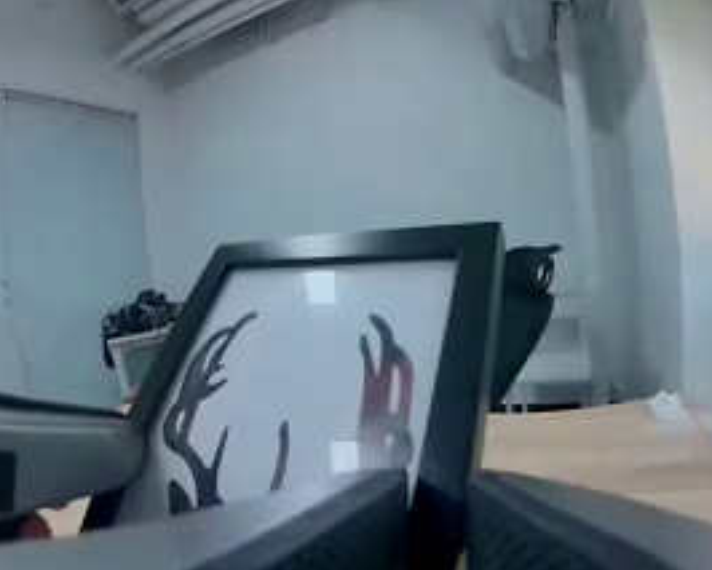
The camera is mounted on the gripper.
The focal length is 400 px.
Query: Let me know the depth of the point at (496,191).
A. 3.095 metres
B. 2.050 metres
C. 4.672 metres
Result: B. 2.050 metres
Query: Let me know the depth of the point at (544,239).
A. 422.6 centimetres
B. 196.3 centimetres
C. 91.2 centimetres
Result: B. 196.3 centimetres
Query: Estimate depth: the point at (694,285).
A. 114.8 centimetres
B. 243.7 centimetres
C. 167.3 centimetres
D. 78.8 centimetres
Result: D. 78.8 centimetres
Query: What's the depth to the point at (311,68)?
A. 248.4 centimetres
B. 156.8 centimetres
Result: A. 248.4 centimetres
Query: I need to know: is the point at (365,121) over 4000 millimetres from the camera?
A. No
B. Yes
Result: A. No
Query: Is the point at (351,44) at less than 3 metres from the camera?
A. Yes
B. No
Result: A. Yes
